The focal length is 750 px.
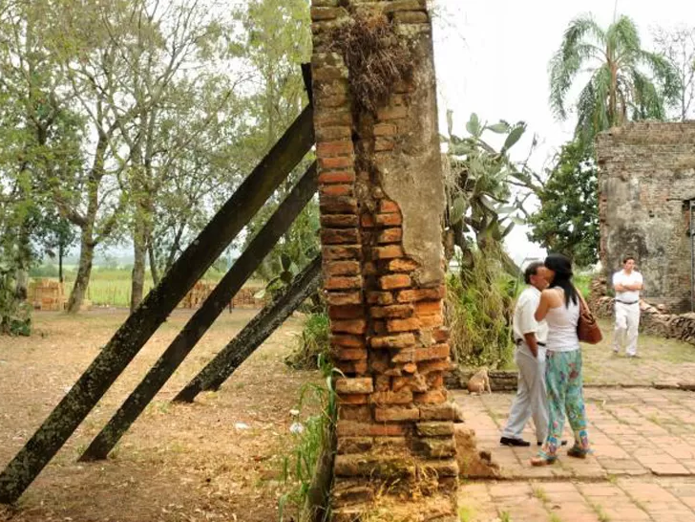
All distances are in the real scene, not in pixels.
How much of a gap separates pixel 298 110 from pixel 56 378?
13838 mm

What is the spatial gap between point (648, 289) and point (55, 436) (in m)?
18.4

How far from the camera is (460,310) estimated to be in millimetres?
9593

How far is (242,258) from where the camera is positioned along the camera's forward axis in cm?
593

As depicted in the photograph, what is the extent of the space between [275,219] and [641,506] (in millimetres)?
3379

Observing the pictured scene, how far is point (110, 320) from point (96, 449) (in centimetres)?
1746

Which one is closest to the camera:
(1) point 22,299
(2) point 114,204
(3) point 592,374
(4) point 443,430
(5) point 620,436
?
(4) point 443,430

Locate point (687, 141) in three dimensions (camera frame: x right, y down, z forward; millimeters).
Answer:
(9431, -3321, 20445)

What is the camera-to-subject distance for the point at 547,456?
5.58 m

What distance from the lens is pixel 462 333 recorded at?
9.60 meters

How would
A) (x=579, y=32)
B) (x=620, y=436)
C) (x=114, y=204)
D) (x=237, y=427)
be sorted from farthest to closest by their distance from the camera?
(x=579, y=32) > (x=114, y=204) > (x=237, y=427) > (x=620, y=436)

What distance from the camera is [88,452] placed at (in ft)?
21.0

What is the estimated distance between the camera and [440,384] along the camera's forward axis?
429 centimetres

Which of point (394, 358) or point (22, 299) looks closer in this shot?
point (394, 358)

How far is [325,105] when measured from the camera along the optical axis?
4.30 metres

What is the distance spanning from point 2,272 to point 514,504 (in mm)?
16309

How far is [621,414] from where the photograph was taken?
7.52m

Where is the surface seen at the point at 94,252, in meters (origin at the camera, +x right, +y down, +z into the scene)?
(-9.81, -0.32, 29.56)

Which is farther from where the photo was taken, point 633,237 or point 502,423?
point 633,237

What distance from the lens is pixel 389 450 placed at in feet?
13.6

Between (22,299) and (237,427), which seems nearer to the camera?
(237,427)

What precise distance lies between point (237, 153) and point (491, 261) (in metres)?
15.6

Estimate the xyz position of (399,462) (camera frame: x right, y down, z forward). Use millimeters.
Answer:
(286, 1102, 4105)
